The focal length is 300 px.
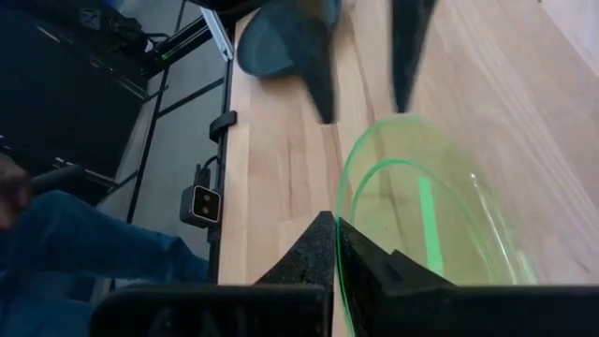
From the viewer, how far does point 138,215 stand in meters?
2.040

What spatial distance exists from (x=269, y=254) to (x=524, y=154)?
0.889ft

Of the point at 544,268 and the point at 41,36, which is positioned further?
the point at 41,36

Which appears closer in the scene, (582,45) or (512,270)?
(512,270)

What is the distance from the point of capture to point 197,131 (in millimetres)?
2081

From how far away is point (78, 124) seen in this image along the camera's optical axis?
88.49 inches

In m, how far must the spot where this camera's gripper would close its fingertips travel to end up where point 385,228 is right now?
0.199

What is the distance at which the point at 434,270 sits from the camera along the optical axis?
25.6 centimetres

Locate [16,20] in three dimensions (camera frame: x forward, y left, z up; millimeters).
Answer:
(2042, 1928, 1019)

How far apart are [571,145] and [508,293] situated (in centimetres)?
28.5

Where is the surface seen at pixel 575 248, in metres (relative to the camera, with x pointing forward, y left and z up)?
(0.217, -0.197, -0.056)

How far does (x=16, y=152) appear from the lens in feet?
6.192

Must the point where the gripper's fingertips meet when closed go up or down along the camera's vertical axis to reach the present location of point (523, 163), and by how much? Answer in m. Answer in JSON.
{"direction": "up", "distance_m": 0.025}

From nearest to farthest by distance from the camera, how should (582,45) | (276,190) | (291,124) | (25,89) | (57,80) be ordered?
(582,45) < (276,190) < (291,124) < (25,89) < (57,80)

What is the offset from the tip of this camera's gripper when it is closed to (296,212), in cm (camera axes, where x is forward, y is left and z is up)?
(24.7, 1.7, -3.0)

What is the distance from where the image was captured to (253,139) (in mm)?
447

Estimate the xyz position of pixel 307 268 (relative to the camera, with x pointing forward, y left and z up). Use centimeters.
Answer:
(6.5, -0.1, -2.1)

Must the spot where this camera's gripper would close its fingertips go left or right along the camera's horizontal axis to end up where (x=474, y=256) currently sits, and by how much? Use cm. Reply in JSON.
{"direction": "right", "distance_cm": 13.1}

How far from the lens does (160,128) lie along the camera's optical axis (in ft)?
7.875

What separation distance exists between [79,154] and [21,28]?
90.9 centimetres

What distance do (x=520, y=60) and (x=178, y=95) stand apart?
2.556 m

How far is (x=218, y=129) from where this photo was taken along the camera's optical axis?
495mm

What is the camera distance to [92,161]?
2285 mm

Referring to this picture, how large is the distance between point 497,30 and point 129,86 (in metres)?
3.004

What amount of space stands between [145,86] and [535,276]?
318.5 centimetres

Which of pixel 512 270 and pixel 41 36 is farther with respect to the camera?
pixel 41 36

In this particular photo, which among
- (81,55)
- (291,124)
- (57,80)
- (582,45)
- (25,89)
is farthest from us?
(81,55)
